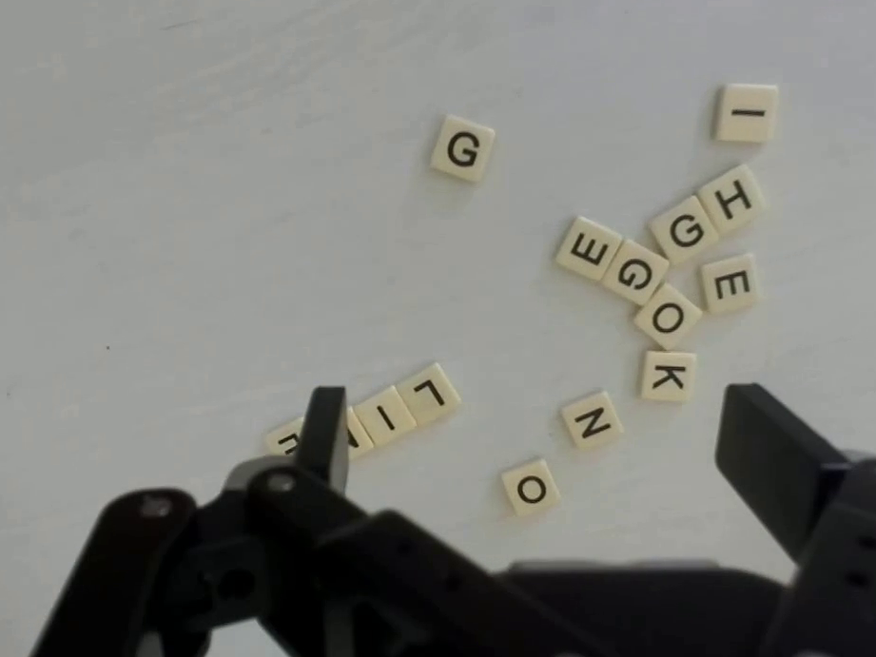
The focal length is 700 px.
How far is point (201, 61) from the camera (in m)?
0.24
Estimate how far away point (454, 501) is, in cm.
27.6
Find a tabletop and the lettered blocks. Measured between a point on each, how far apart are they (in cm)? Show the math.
Tabletop: at (174, 215), depth ≈ 25.3 cm
Lettered blocks: at (635, 273), depth ≈ 24.8 cm
Gap across the image ≈ 16.7 cm
Depth gap = 25.3 - 24.8 = 0.5 cm
Straight-line distance = √(gap across the image² + depth gap²) = √(16.7² + 0.5²) = 16.7 cm
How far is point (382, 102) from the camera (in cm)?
24.0
